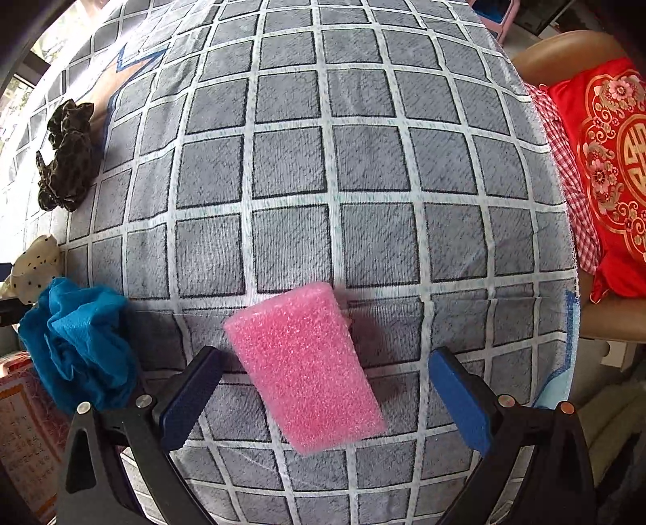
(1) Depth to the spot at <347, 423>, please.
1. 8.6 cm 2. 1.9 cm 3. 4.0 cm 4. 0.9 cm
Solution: 1
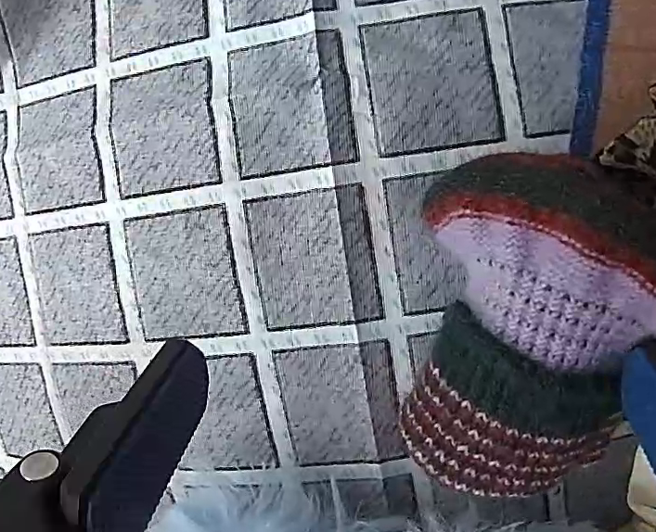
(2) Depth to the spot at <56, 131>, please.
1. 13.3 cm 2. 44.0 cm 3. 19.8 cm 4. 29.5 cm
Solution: 1
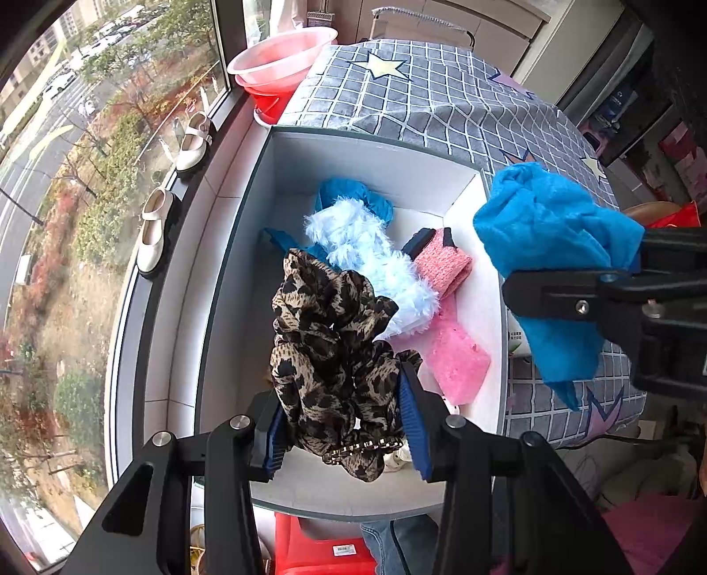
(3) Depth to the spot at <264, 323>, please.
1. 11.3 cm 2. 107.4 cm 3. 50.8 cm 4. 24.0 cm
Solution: 4
